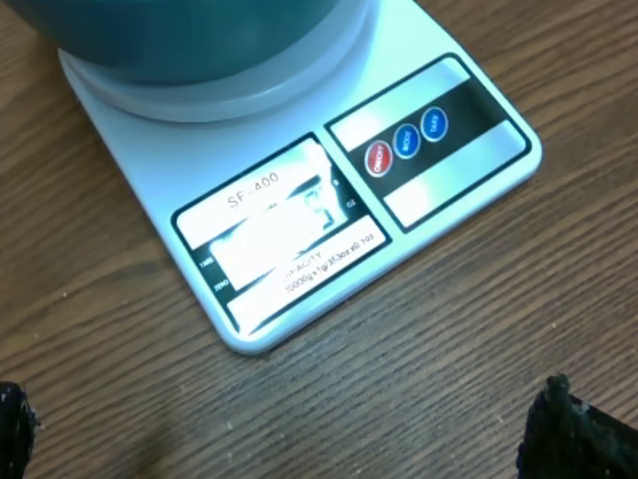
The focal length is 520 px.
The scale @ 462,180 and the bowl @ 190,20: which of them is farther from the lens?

The scale

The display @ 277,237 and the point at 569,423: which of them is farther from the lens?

The display @ 277,237

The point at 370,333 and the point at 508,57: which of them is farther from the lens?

The point at 508,57

